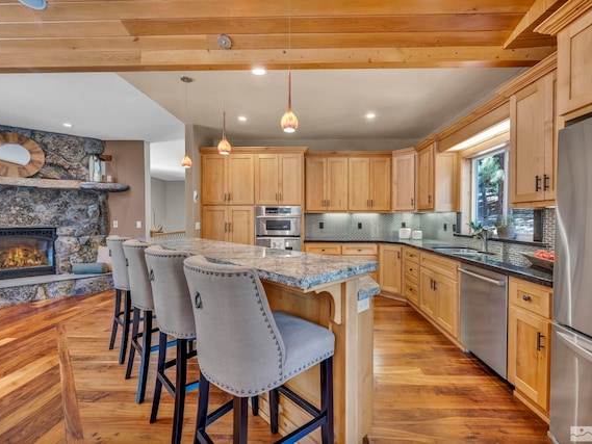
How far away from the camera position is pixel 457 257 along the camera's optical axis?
8.35 feet

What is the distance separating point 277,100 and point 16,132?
420cm

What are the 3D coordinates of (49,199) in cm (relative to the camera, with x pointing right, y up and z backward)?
(-410, 38, -462)

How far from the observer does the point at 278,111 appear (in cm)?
371

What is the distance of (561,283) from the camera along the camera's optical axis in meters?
1.40

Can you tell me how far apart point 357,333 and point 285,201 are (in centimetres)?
330

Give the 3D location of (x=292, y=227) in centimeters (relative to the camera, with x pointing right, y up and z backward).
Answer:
(-4, -9, -445)

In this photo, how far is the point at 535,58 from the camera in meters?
2.17

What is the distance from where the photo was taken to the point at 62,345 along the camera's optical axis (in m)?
2.72

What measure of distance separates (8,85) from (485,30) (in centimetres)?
469

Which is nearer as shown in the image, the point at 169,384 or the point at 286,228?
the point at 169,384

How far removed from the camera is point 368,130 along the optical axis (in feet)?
14.8

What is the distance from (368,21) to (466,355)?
2945 mm

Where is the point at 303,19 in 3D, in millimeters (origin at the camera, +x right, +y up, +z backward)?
(57, 1496, -2009)

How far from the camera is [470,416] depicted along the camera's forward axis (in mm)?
1726

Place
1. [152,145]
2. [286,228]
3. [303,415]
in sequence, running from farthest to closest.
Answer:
[152,145]
[286,228]
[303,415]

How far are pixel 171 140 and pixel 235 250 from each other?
13.5 ft

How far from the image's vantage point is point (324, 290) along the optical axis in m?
1.15

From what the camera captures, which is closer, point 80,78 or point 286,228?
point 80,78

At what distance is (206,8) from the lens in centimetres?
196

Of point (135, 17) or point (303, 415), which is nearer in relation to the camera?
point (303, 415)

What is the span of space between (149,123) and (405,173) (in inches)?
159

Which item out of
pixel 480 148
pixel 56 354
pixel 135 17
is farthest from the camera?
pixel 480 148
